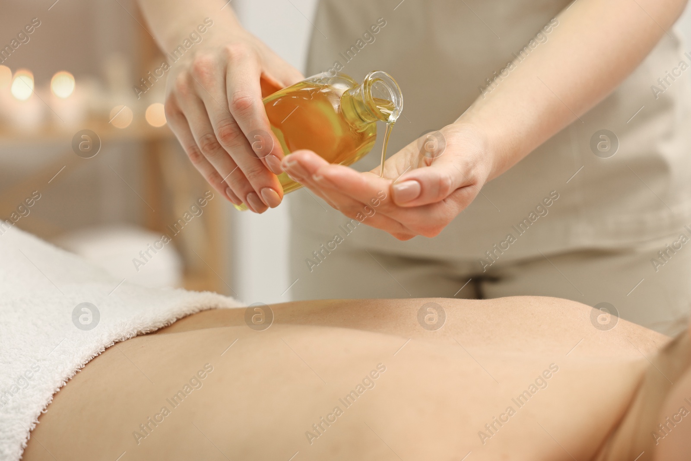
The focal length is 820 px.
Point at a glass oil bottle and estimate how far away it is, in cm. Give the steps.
Position in the image: (332, 117)
Edges: (251, 141), (401, 95)
Apparent span = √((401 − 251)² + (141 − 95)²) = 157 px
Physical span ≈ 12.5 cm
Distance from the camera = focal length × physical span / apparent span = 820 × 12.5 / 157 = 65.3 cm
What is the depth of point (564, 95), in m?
0.687
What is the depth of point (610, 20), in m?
0.695
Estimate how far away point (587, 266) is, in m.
0.785
